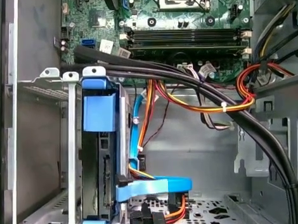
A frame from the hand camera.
Which has the lower depth value, the point at [147, 149] or the disk near [101, 170]?
[a] the point at [147, 149]
[b] the disk near [101, 170]
b
what depth is the point at [11, 26] at
[a] 0.371 m
[b] 0.085 m
[c] 0.041 m
[d] 0.178 m
d
Verify: the point at [165, 103] has smaller depth from the camera than the point at [124, 125].
[a] No
[b] Yes
a
Estimate how far from the lens the point at [221, 60] is.
[a] 0.159 m
[b] 0.326 m
b
